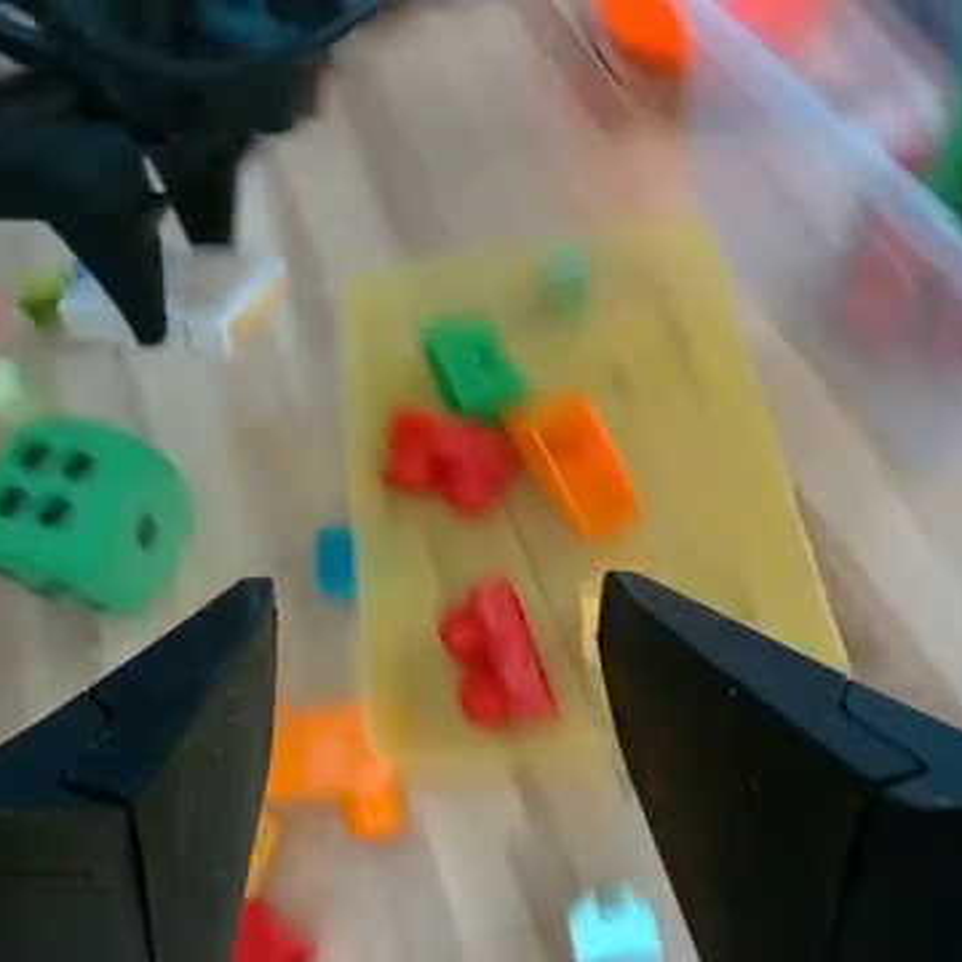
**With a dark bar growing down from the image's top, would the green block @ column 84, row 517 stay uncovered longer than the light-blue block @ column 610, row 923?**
no

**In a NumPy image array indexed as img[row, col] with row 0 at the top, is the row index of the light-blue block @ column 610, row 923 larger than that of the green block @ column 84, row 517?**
yes

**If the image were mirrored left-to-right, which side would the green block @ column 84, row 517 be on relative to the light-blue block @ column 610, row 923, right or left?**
right

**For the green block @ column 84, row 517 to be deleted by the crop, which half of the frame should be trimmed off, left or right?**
left

